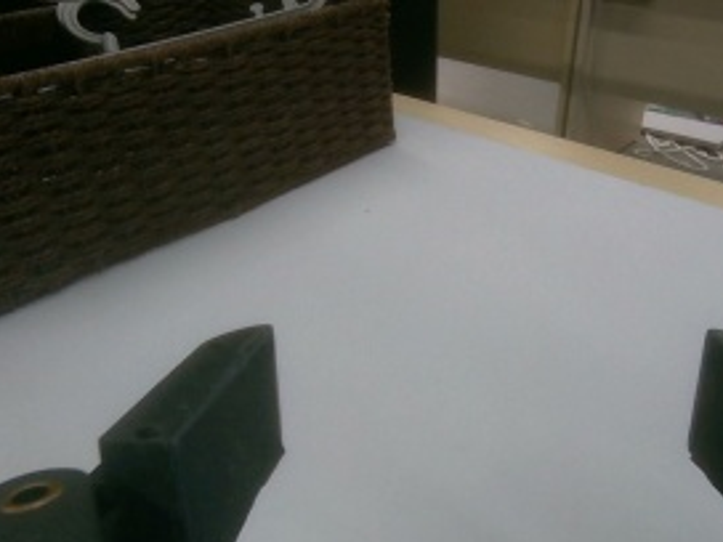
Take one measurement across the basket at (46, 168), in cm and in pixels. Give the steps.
Real size ≈ 11.6 cm
Edges: (111, 56), (151, 245)
Apparent size = √((151 − 111)² + (245 − 56)²) = 193 px
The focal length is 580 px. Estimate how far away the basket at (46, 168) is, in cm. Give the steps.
Depth = focal length × real size / apparent size = 580 × 11.6 / 193 = 34.9 cm
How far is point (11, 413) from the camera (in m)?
0.277
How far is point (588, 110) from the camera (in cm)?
188.4
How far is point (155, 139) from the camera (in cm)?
36.3
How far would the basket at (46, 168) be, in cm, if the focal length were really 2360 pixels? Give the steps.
Depth = focal length × real size / apparent size = 2360 × 11.6 / 193 = 141.8 cm
